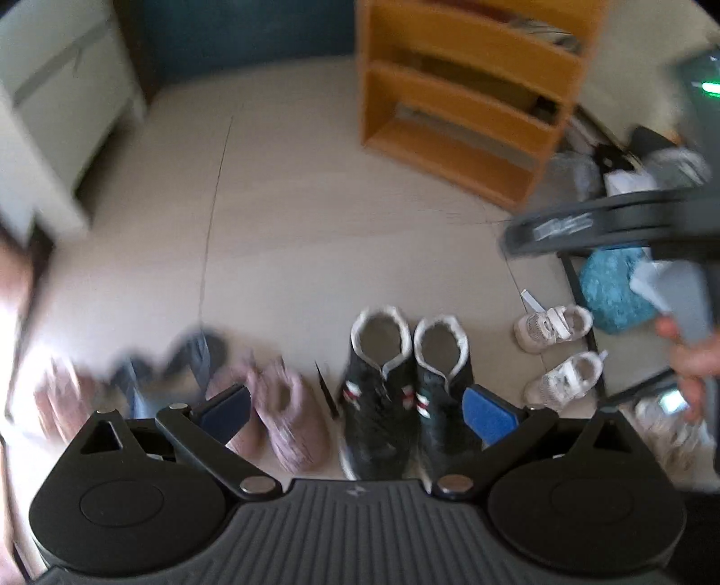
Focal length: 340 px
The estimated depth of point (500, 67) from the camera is 47.7 cm.
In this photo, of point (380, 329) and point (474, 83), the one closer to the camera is point (380, 329).
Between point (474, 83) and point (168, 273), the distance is 91.6 cm.
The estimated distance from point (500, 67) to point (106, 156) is 120.5 cm.
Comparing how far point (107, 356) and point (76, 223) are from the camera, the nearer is point (107, 356).
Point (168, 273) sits 59.4 cm from the camera.
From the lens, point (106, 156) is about 83.5 cm away.
